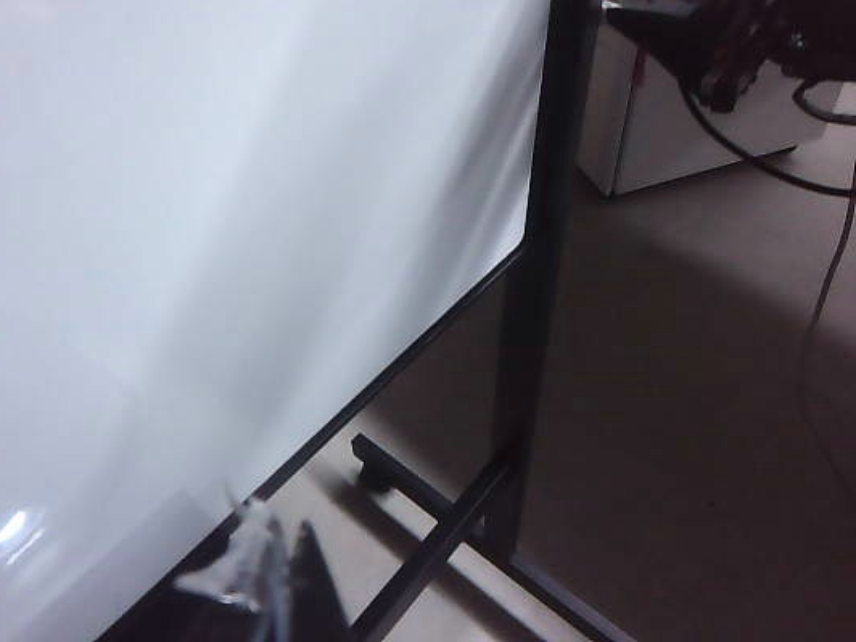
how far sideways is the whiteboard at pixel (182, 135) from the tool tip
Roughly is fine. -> left by 60 mm
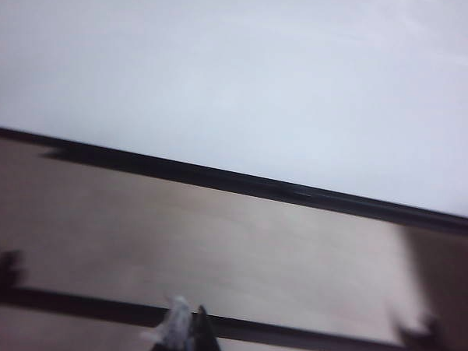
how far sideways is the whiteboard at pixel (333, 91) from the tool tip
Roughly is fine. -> right by 127 mm
